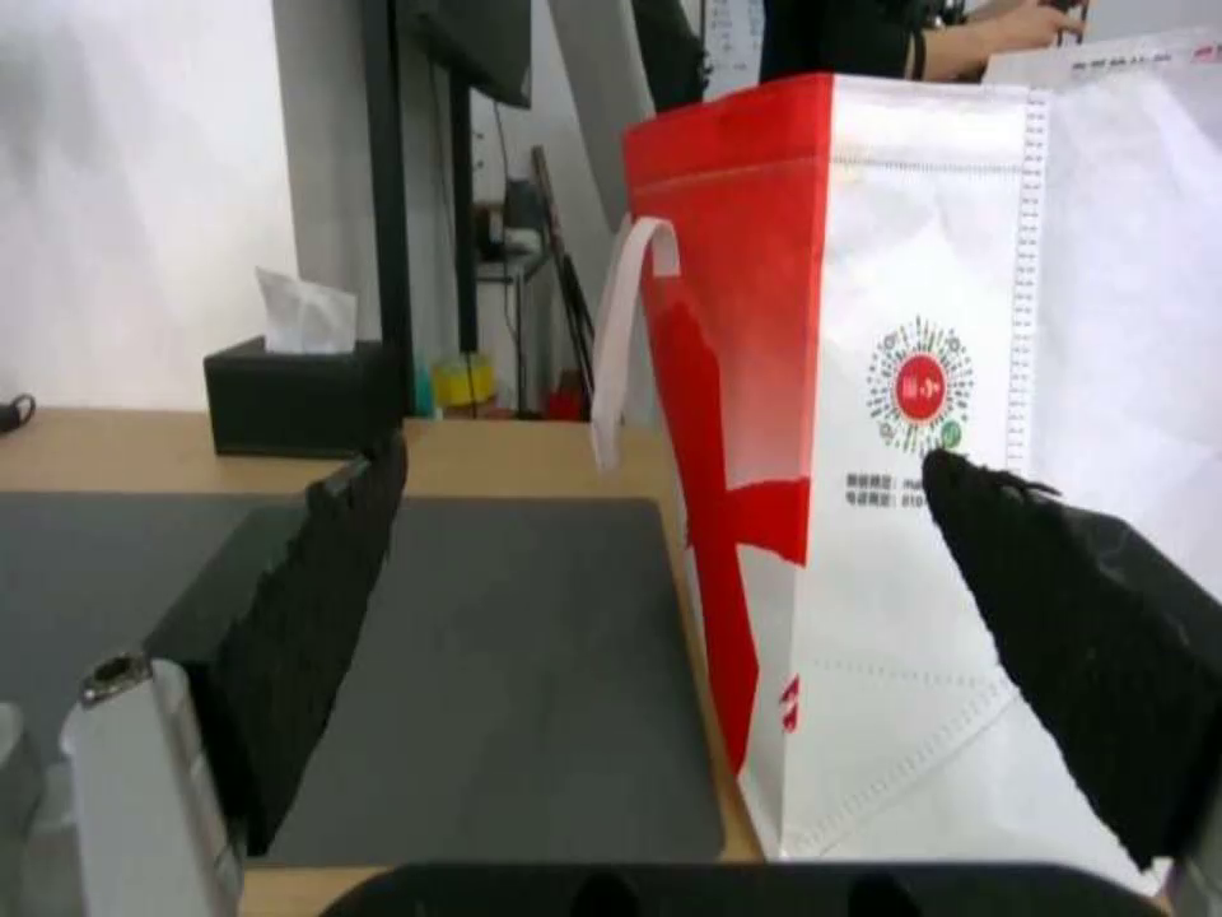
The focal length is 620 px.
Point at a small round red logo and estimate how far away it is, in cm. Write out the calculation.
Location: (918, 380)
Opposite edges: (895, 387), (945, 387)
Apparent size = 945 - 895 = 50 px
Actual size ~ 2.1 cm
Distance from the camera = focal length * actual size / apparent size = 620 * 2.1 / 50 = 26.0 cm
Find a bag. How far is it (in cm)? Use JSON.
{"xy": [838, 278], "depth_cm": 26.4}
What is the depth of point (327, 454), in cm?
76.1
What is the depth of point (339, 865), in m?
0.326
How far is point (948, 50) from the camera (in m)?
1.005
